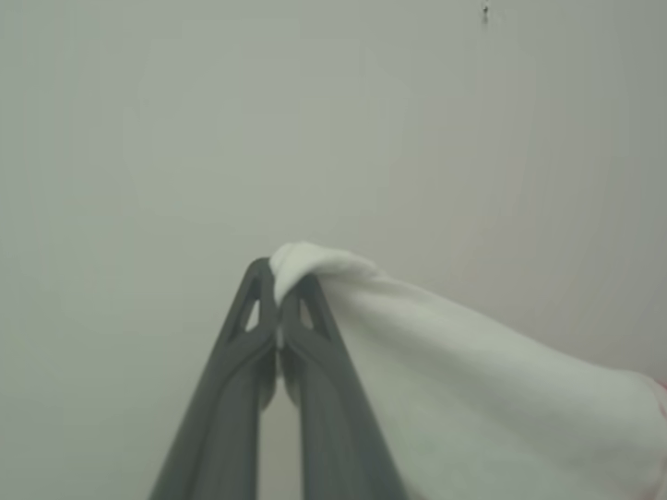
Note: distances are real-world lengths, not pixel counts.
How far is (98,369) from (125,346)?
1.05 inches

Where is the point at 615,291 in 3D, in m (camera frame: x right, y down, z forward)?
(0.190, 0.028, 0.317)

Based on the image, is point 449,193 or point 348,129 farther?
point 348,129

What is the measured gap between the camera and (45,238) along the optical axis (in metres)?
0.282

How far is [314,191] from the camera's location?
29.9 cm

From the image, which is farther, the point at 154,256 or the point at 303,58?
the point at 303,58

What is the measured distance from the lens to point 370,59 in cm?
39.4

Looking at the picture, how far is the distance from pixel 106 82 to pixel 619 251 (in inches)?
15.61

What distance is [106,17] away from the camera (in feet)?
1.149

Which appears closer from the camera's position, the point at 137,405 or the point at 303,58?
the point at 137,405

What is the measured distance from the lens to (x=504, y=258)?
30.8cm

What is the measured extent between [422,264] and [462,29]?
0.801 feet

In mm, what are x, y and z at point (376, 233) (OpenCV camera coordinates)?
(28, -11, 299)

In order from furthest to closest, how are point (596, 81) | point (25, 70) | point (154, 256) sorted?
point (596, 81) > point (25, 70) > point (154, 256)

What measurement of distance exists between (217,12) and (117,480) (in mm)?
380

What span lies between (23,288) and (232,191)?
0.157 meters

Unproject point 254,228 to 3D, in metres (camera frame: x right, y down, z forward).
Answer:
(-0.052, -0.014, 0.292)

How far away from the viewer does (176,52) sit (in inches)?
14.17

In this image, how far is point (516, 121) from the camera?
0.401 m

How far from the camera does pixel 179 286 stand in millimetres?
295

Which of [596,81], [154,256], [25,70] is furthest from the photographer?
[596,81]

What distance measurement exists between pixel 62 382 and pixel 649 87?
21.29 inches

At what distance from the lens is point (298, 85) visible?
0.378 m
